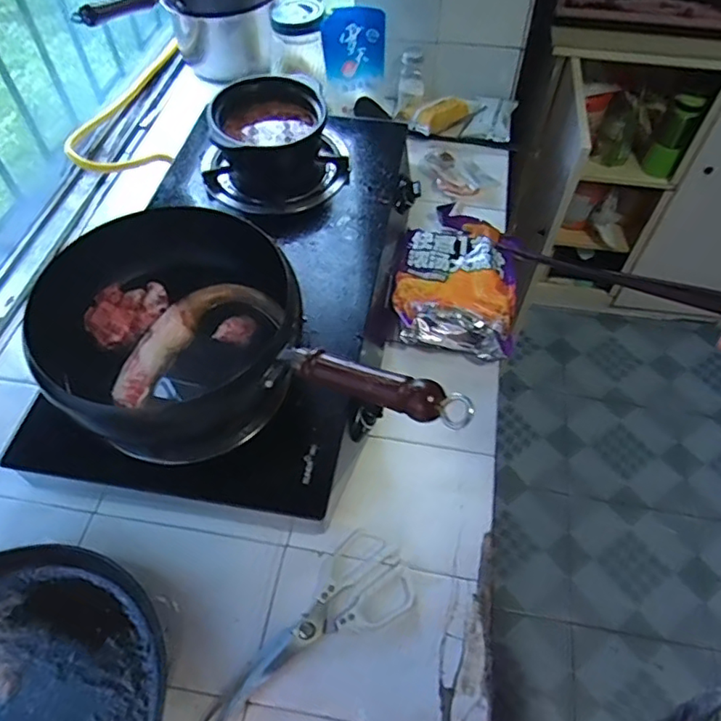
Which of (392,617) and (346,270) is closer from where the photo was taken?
(392,617)

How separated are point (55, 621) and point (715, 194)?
1.606 m

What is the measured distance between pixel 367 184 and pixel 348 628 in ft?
1.993

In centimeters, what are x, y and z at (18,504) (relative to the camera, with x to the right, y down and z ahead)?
(-38.9, 16.3, 66.6)

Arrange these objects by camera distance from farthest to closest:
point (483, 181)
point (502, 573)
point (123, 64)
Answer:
point (502, 573) > point (123, 64) > point (483, 181)

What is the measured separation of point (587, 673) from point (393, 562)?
32.75 inches

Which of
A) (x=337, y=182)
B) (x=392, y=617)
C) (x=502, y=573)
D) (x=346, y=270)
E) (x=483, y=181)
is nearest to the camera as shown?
(x=392, y=617)

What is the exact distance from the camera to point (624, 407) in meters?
1.558

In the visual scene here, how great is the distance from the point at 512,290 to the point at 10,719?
73.4 cm

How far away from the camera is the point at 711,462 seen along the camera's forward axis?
1473mm

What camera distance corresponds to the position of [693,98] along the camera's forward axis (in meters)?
1.248

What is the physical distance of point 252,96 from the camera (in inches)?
33.42

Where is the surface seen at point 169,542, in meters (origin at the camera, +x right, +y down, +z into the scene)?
(-0.210, 0.200, 0.642)

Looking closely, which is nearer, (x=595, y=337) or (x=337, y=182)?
(x=337, y=182)

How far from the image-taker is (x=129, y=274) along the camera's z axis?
68.1cm

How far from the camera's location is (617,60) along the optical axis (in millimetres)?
1170

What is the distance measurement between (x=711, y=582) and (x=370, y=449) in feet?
3.480

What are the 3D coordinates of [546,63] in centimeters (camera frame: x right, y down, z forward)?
(38.0, -60.7, 116.8)

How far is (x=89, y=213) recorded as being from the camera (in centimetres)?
91.8

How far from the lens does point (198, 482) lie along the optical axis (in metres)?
0.605

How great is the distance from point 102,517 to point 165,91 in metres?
0.856

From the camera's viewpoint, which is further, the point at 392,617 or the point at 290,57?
the point at 290,57

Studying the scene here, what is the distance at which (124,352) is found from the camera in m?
0.639
